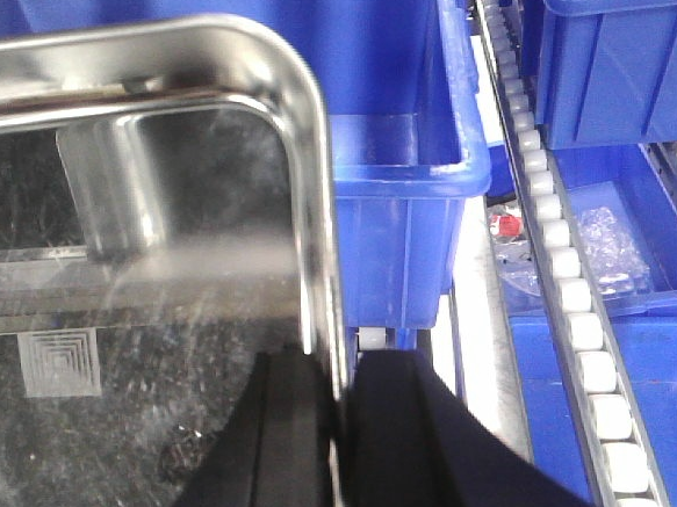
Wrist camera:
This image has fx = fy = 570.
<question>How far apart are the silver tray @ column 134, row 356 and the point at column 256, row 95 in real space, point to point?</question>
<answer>~0.083 m.</answer>
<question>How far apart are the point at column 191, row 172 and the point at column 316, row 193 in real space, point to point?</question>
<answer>~0.042 m.</answer>
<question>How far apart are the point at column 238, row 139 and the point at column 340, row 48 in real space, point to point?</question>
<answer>~0.502 m.</answer>
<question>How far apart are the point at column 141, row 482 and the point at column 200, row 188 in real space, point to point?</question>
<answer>~0.086 m.</answer>
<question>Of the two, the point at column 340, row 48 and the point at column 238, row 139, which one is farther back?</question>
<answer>The point at column 340, row 48.</answer>
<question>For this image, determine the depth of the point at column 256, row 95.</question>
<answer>~0.163 m.</answer>
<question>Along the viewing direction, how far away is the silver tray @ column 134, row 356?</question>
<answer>~0.167 m.</answer>
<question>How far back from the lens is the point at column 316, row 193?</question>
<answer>~0.152 m.</answer>
